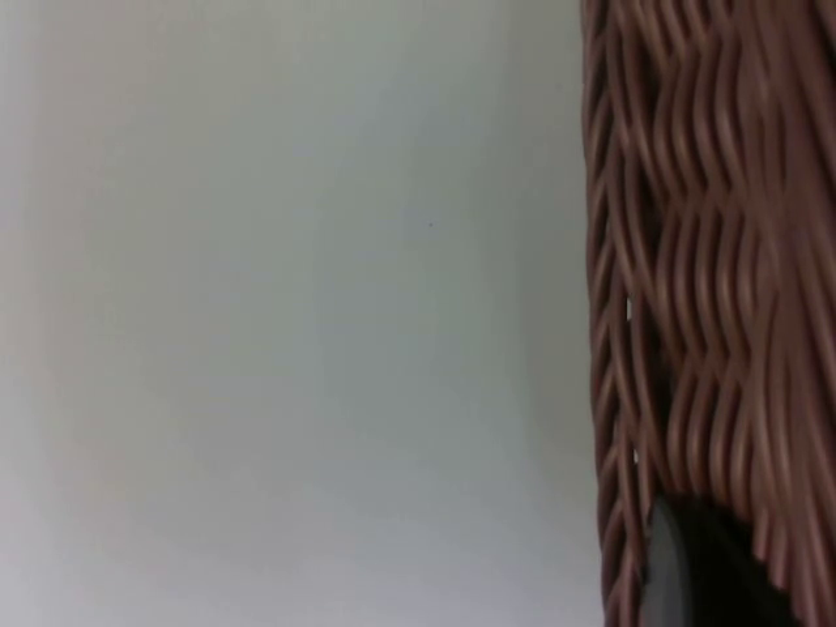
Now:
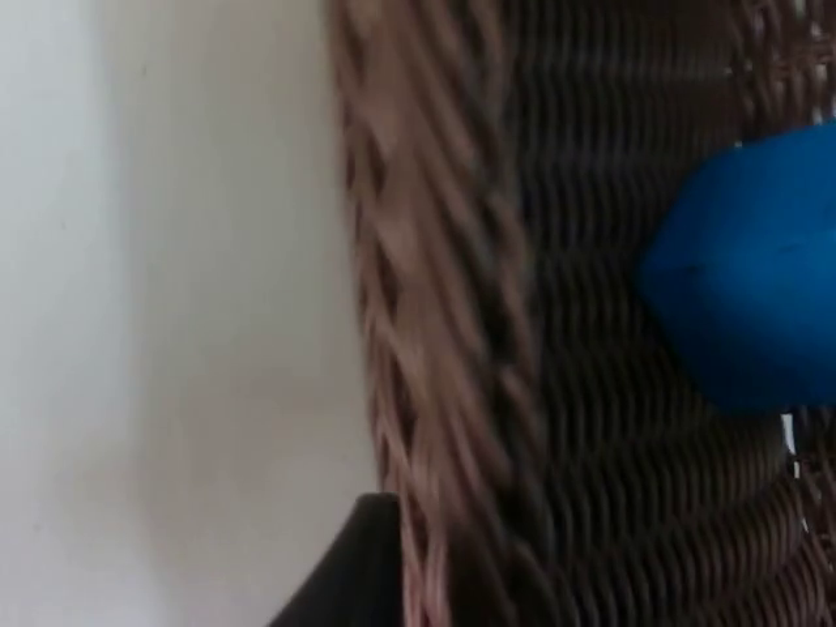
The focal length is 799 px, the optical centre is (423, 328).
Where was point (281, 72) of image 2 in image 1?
out of view
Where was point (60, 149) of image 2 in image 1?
out of view
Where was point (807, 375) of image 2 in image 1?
out of view
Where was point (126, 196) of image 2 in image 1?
out of view
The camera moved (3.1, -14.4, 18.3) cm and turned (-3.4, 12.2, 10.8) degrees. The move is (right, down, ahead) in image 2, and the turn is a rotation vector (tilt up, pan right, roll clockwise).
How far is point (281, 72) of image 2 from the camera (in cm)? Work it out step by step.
In image 1: out of view, so can't triangulate
Depth ~ 17.0 cm
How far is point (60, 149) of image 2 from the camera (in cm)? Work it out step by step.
In image 1: out of view, so can't triangulate
Depth ~ 14.4 cm
